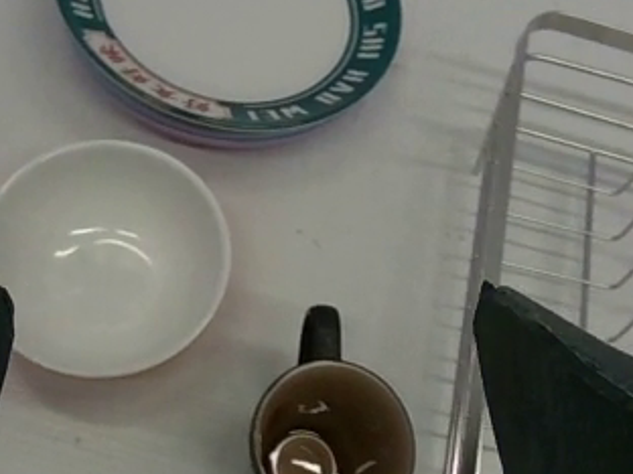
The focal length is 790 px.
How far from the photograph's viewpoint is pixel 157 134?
44.9 centimetres

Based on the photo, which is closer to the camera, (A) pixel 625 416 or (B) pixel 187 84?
(A) pixel 625 416

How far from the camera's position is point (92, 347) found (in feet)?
1.256

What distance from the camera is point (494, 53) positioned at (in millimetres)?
520

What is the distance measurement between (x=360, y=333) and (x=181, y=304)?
100mm

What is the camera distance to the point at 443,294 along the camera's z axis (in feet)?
1.458

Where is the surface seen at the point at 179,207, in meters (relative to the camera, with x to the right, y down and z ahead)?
(-0.068, -0.015, 0.391)

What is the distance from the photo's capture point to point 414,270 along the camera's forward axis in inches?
17.62

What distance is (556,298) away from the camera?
457 mm

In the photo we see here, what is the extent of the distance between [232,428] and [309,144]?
6.68 inches

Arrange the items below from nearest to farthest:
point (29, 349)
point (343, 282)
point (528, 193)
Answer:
point (29, 349) → point (343, 282) → point (528, 193)

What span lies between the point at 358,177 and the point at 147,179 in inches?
5.17

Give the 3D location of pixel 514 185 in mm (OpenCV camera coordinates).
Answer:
(119, -32, 482)

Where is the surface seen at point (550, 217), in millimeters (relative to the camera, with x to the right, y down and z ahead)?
(139, -12, 478)

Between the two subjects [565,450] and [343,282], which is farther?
[343,282]

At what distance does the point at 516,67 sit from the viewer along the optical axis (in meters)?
0.390

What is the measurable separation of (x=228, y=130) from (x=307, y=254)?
0.083 meters

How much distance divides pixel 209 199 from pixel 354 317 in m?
0.106

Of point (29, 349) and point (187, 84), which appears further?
point (187, 84)

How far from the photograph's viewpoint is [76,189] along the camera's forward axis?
1.270ft

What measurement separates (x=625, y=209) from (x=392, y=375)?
0.187m

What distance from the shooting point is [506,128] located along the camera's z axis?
0.390m

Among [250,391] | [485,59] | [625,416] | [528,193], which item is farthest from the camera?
[485,59]
